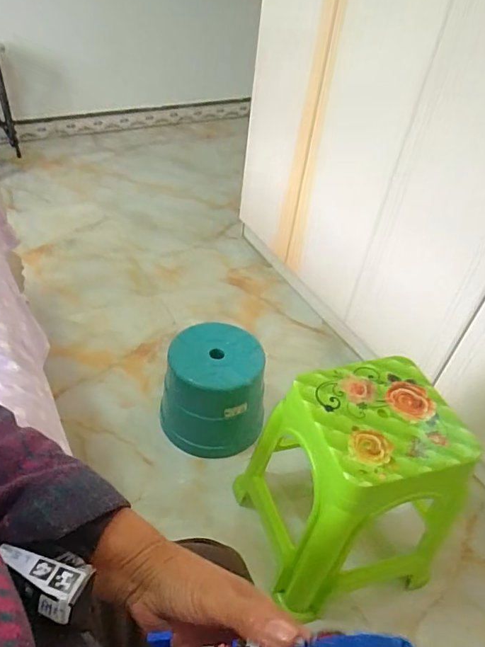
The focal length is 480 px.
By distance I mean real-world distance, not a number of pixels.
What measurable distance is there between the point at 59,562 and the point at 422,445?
68.2 centimetres

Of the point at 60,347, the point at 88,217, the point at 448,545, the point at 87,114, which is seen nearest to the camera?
the point at 448,545

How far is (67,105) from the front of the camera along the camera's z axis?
2484 millimetres

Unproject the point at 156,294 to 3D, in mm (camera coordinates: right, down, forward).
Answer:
(-319, -89, 1752)

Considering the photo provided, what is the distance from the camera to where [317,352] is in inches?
64.67

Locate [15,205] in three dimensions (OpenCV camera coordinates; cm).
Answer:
(-103.6, -51.4, 219.9)

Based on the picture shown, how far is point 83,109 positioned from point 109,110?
143 millimetres

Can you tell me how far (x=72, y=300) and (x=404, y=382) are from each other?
1186 millimetres

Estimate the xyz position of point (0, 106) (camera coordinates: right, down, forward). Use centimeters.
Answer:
(-118.4, -102.2, 241.4)

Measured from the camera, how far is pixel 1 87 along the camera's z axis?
238.8 cm

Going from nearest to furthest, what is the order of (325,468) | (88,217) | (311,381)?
(325,468)
(311,381)
(88,217)

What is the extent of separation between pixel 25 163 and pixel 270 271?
1355 mm

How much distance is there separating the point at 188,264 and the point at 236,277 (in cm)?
20.7

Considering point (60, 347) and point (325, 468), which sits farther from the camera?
point (60, 347)

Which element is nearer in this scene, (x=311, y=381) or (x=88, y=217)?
(x=311, y=381)

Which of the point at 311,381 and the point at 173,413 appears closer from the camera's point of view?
the point at 311,381

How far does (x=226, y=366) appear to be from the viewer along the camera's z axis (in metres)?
1.18

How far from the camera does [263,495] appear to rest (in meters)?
1.11

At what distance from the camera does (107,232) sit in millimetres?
1972

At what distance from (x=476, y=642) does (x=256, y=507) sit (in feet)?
1.78

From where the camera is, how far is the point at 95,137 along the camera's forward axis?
8.879 ft

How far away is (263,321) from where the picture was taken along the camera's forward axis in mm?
1702

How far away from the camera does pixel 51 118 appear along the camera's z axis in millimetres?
2532
